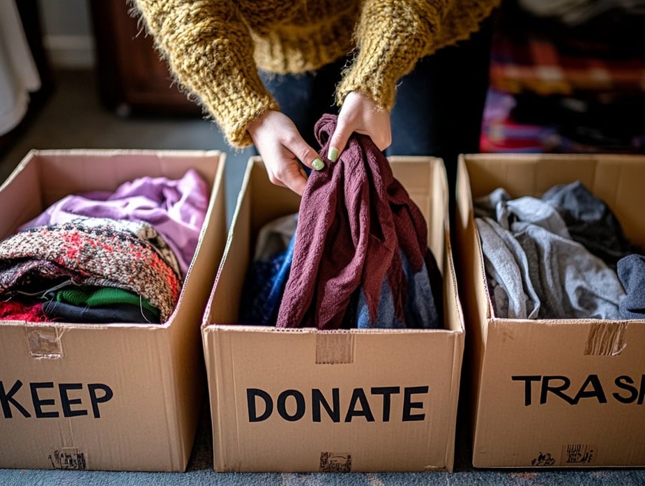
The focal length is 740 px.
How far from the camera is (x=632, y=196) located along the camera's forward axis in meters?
1.40

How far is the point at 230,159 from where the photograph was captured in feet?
6.66

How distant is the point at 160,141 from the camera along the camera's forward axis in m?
2.16

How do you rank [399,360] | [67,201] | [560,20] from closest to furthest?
1. [399,360]
2. [67,201]
3. [560,20]

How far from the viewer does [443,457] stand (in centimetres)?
111

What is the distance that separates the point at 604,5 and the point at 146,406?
2129 millimetres

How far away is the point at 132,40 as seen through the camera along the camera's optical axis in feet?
7.00

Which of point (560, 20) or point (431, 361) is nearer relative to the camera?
point (431, 361)

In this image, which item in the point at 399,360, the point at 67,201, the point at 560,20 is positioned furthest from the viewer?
the point at 560,20

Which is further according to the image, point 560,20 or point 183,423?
point 560,20

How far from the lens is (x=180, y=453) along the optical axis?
1109 millimetres

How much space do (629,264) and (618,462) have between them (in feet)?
1.01

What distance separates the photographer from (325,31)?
1.21 m

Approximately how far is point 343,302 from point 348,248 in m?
0.08

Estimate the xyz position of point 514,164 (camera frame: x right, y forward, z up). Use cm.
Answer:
(37, 141, 15)

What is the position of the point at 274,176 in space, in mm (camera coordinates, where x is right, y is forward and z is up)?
(-69, 1056, 95)

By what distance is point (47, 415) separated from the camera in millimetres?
1071

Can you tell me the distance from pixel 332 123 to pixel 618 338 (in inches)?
19.7

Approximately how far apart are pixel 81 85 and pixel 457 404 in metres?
1.87

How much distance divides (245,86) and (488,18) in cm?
50

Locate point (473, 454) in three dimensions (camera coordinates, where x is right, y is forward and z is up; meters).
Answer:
(0.23, 1.11, -0.32)

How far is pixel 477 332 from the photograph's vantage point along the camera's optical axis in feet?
3.57
